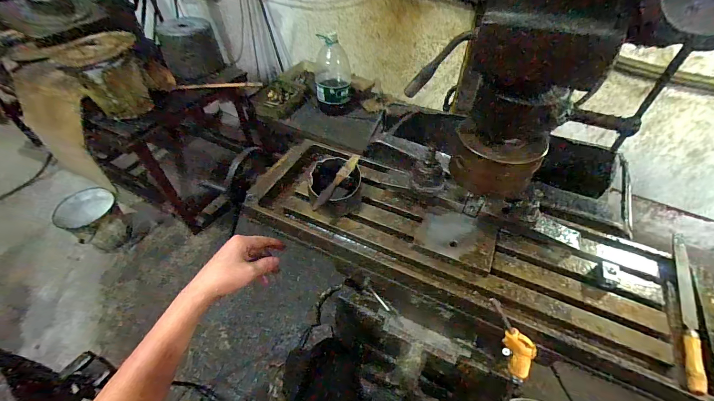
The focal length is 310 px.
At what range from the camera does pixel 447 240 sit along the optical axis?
53.7 centimetres

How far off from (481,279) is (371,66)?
1.575 metres

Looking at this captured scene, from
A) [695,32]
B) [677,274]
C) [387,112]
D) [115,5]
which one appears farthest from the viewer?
[115,5]

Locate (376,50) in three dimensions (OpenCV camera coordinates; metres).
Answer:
(0.107, -0.836, 1.711)

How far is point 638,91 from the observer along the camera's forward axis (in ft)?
4.070

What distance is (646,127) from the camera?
135.1 cm

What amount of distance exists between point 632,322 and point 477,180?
0.304m

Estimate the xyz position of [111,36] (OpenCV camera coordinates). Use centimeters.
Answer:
(-83.5, -55.8, 104.6)

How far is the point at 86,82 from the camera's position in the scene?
36.44 inches

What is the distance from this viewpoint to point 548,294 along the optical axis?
1.577 ft

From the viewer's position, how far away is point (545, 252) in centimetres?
53.1

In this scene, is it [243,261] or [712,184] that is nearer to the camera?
[243,261]

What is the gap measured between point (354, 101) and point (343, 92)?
86 millimetres

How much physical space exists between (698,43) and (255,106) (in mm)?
1661

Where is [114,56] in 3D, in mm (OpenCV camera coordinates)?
(-816, -486, 1036)

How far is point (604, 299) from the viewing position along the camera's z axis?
18.93 inches

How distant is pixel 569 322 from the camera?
45.4 cm

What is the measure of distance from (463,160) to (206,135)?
1514 millimetres

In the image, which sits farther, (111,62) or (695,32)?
(111,62)

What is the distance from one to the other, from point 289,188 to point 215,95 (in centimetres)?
119.5

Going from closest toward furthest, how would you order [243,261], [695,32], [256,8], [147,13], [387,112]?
[695,32]
[243,261]
[387,112]
[147,13]
[256,8]

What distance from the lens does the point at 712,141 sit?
1243 mm
